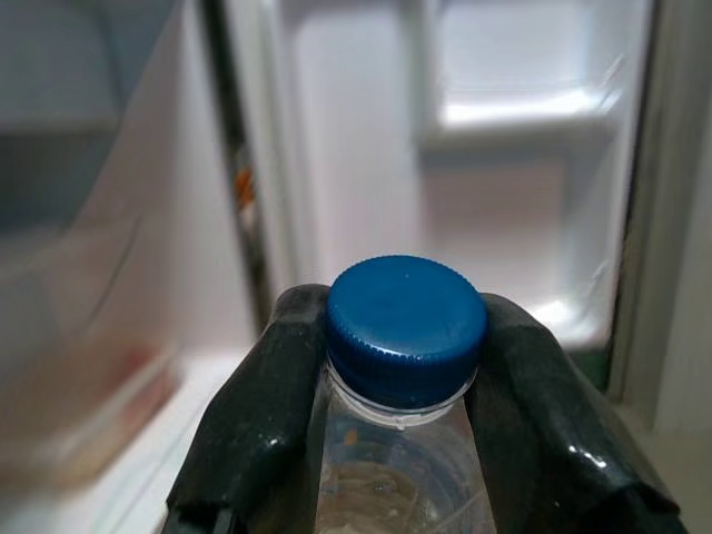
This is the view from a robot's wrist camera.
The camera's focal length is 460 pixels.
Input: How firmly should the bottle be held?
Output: Gently but securely, to avoid crushing it.
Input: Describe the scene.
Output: Two black gripper fingers hold a clear plastic bottle with a blue screw cap. Behind it is the blurry white interior of an open fridge, with molded door shelves. A pale container with something reddish is on the left.
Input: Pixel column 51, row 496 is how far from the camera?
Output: Pixel column 51, row 496 sits about 361 millimeters away.
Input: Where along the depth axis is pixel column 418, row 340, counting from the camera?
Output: 72 millimeters or so.
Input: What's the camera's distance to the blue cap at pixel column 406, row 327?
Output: The blue cap at pixel column 406, row 327 sits about 74 millimeters away.
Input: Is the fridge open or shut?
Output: The fridge is open.
